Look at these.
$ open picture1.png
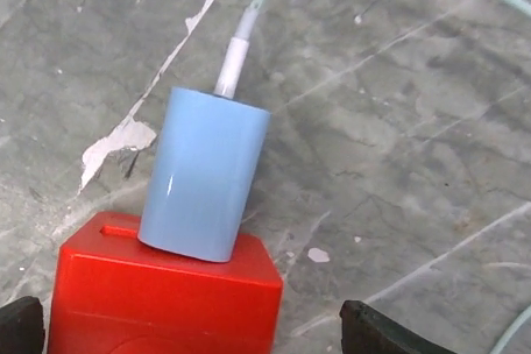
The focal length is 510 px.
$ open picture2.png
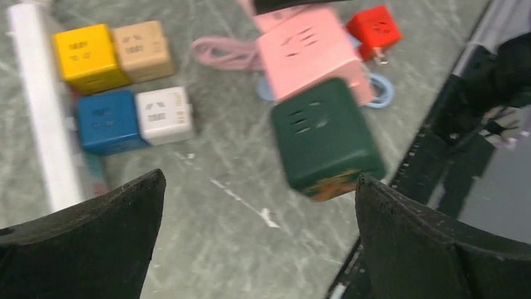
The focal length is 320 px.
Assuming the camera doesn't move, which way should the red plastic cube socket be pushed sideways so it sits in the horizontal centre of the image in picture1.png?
Right
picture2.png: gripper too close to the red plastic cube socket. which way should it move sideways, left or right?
Left
